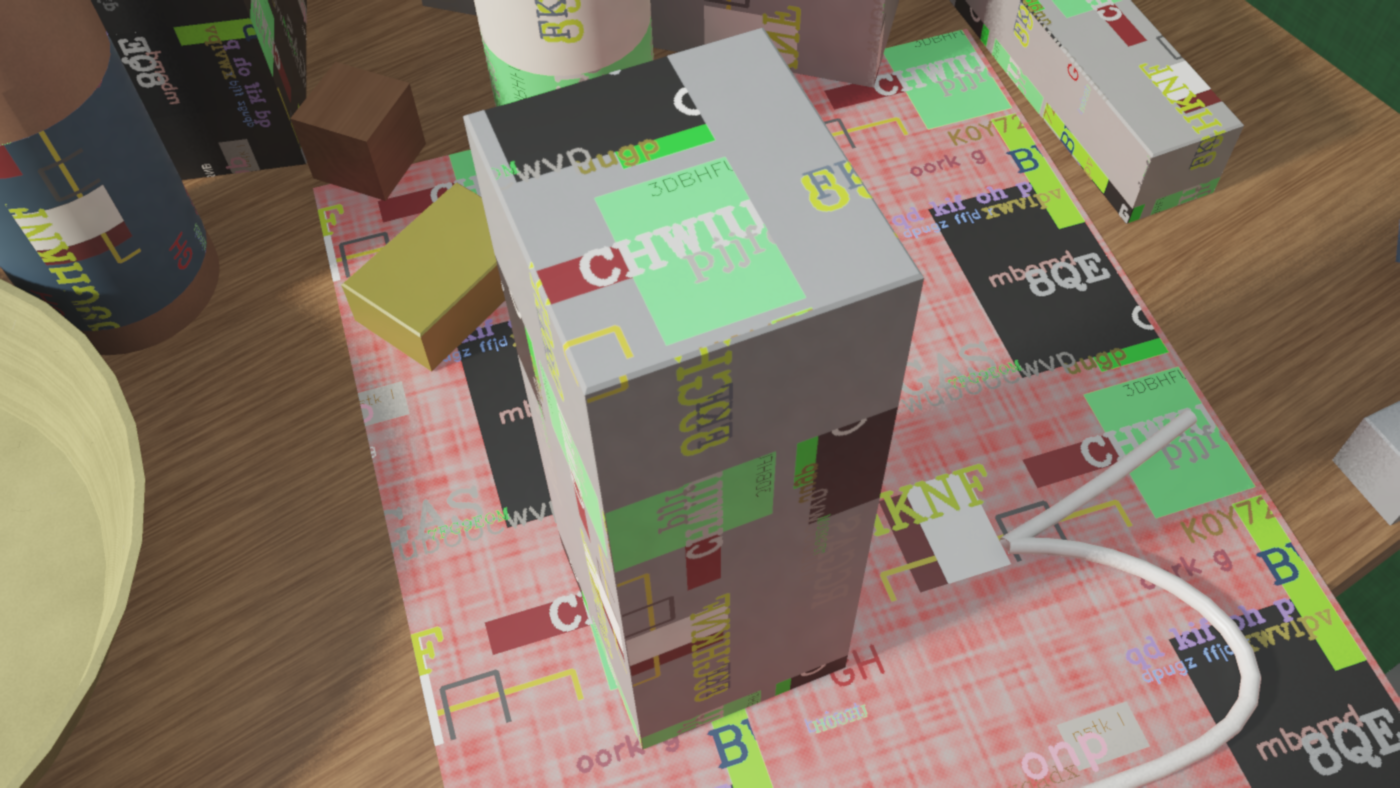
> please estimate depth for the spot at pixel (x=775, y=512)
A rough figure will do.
30 cm
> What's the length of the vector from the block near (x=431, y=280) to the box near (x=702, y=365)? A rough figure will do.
25 cm
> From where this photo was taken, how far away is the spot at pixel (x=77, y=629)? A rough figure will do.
41 cm
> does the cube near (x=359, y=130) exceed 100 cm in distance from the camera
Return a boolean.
false
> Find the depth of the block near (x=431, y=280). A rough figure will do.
46 cm
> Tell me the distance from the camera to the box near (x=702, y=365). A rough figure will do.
24 cm
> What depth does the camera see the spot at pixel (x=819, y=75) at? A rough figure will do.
54 cm
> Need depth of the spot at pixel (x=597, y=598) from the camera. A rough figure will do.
36 cm
